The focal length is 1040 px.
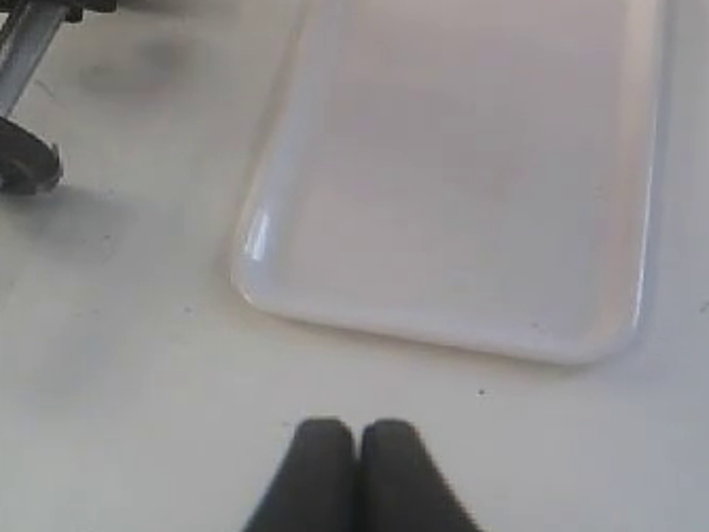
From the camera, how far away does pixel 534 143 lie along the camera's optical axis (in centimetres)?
56.4

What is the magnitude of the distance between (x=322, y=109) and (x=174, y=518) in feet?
0.787

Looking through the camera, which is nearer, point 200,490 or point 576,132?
point 200,490

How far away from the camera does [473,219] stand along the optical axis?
54.1cm

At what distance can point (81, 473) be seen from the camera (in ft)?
1.589

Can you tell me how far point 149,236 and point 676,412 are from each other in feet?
0.907

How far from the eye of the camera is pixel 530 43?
601 millimetres

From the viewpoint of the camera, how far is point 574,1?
61.7 cm

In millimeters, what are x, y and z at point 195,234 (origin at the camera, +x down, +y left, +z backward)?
(-17, 84, -549)

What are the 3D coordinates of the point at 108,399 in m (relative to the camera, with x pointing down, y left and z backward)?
(0.064, 0.118, -0.503)

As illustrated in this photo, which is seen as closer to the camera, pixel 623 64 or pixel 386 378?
pixel 386 378

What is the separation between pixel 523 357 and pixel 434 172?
117mm

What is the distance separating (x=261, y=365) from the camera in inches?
19.94

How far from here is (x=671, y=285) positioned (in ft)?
1.694

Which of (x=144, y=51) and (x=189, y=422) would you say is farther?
(x=144, y=51)

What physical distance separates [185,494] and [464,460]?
0.417 ft

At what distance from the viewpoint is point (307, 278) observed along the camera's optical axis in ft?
1.732

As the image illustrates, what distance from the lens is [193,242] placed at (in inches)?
21.52

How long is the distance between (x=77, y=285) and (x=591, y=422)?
0.265 m

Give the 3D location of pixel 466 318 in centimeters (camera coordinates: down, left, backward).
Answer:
(2.6, -5.5, -51.1)

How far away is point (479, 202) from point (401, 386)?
11.2cm
